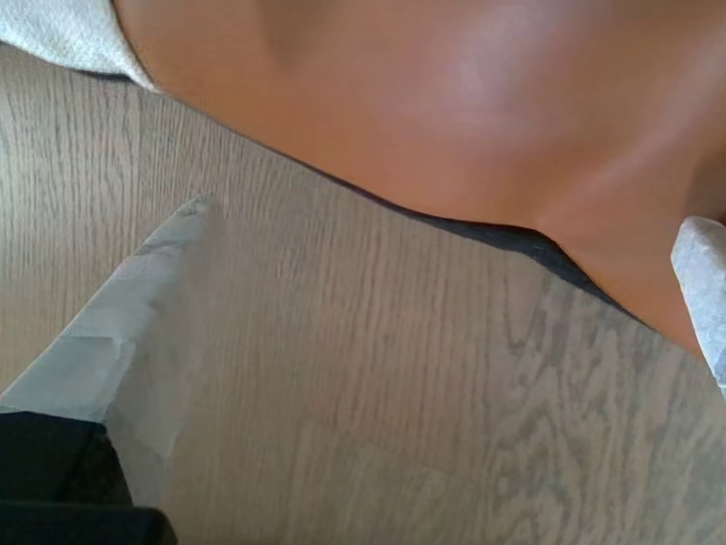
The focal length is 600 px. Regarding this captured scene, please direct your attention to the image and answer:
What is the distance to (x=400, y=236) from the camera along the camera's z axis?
0.328 m

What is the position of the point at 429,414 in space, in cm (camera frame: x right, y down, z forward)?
(4.0, 8.4, 36.0)

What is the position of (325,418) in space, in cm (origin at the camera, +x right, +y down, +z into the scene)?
(-2.3, 9.3, 39.1)

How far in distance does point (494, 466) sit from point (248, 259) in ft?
0.632

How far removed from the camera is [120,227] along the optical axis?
0.397 meters

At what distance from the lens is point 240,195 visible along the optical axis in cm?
35.5

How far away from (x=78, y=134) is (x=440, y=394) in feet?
0.900

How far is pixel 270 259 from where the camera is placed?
364mm

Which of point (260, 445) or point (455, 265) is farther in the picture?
point (260, 445)

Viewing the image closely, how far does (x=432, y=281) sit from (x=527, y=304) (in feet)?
0.172

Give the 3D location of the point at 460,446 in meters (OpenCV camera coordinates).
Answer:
(0.059, 0.104, 0.361)

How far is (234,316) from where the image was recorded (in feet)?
1.275

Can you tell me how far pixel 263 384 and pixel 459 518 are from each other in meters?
0.151

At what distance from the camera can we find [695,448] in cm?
31.2

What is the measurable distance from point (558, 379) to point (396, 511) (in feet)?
0.487

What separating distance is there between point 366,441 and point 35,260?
265mm

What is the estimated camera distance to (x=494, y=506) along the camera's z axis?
14.48 inches

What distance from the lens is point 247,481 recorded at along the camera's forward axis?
436 mm

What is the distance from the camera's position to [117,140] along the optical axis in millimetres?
373
